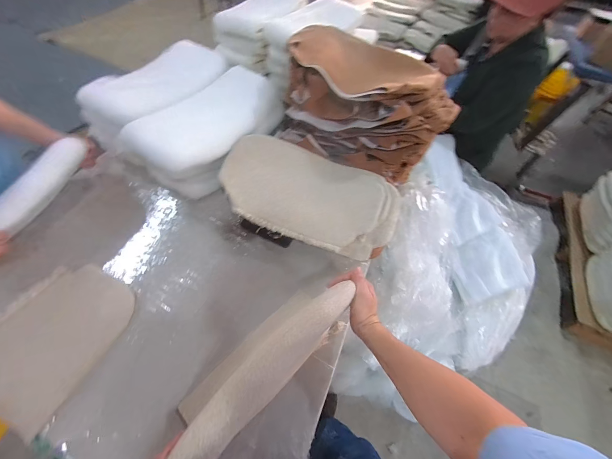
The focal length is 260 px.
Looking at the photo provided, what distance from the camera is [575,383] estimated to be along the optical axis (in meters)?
1.240

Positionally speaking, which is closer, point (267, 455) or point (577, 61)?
point (267, 455)

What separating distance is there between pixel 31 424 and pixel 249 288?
497mm

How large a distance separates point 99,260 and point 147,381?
0.348 metres

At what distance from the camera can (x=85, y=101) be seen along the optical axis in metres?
0.736

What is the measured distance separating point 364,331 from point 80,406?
1.956 ft

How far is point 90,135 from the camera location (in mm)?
826

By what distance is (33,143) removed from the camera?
2.546 ft

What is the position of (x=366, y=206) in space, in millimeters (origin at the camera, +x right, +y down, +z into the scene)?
(164, -62, 701)

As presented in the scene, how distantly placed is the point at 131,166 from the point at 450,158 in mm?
1284

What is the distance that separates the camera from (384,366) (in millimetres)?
462

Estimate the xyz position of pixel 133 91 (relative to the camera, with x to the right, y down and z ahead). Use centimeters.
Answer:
(-51.6, -41.4, 77.3)

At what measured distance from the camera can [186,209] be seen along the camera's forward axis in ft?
2.595

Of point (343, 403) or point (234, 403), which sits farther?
point (343, 403)

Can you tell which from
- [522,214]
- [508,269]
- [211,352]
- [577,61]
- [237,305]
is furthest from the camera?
[577,61]

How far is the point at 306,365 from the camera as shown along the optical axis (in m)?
0.593

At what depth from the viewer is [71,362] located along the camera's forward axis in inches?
22.91

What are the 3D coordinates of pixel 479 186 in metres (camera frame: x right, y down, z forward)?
(0.824, -0.203, 1.227)

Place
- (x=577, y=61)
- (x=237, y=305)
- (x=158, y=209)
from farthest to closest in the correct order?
(x=577, y=61) → (x=158, y=209) → (x=237, y=305)

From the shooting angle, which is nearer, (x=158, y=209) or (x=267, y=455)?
(x=267, y=455)

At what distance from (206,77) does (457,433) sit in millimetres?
1102

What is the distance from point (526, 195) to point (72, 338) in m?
2.493

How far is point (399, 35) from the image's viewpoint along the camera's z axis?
6.621 feet
